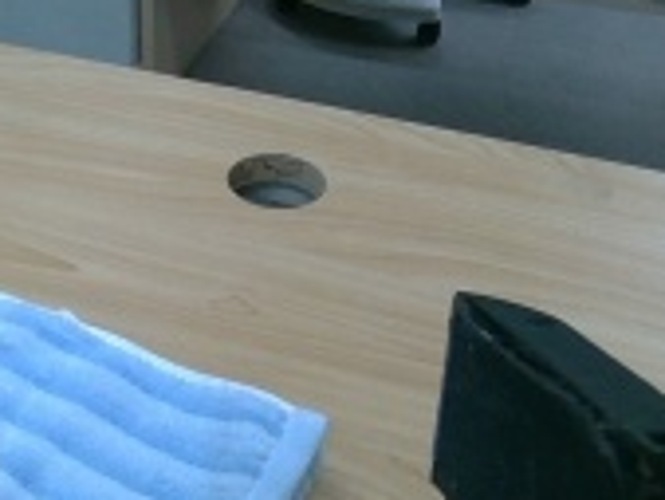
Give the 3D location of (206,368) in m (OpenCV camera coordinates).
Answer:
(-0.049, 0.046, 0.331)

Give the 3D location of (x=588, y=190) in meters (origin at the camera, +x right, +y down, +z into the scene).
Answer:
(0.123, -0.028, 0.465)

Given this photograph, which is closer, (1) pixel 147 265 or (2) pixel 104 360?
(2) pixel 104 360

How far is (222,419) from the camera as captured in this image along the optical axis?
0.285 meters

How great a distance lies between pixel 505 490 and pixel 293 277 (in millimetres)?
292

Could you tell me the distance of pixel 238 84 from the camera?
1.743 meters

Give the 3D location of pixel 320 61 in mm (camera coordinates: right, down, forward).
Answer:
(-33, -395, 1856)

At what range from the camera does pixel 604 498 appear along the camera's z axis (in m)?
0.076

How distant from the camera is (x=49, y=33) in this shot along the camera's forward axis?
5.051 feet

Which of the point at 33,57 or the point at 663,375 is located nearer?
the point at 663,375

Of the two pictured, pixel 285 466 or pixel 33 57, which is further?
pixel 33 57

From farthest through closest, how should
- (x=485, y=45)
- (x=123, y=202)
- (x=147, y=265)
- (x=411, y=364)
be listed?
1. (x=485, y=45)
2. (x=123, y=202)
3. (x=147, y=265)
4. (x=411, y=364)

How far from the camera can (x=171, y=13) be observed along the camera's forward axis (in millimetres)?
1610

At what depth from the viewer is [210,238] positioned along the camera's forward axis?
0.396 meters

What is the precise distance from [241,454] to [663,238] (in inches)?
10.05

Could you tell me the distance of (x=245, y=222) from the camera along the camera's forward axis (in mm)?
410

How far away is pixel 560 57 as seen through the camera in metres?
1.962

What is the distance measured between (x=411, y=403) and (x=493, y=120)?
144.8 centimetres

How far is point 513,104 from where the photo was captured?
177.8 centimetres

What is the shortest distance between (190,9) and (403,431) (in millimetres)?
1519

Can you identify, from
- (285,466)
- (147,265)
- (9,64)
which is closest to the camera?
(285,466)

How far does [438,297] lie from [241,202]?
0.105 meters

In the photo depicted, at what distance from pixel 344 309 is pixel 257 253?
0.050m
